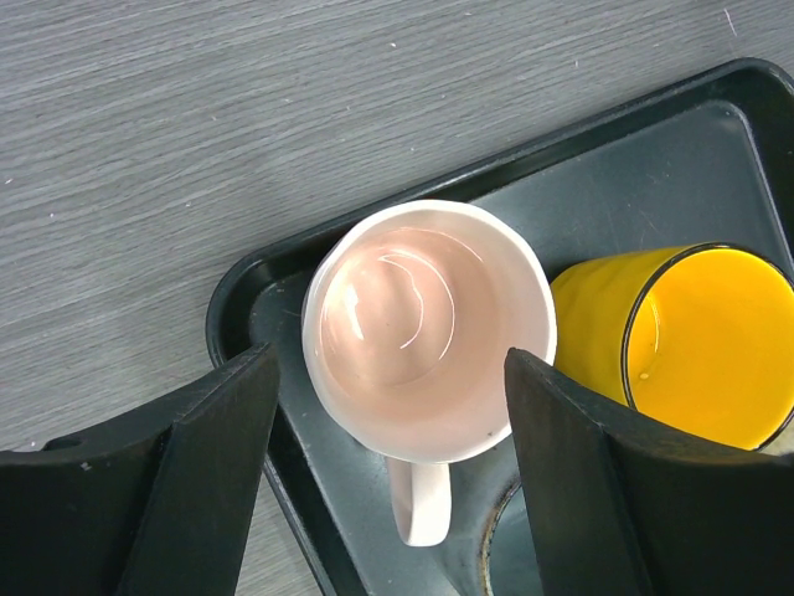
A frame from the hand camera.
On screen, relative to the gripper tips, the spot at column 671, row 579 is lower.
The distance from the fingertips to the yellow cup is 0.18 m.
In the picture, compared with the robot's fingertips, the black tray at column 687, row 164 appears higher.
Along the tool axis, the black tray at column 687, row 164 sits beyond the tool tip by 0.16 m.
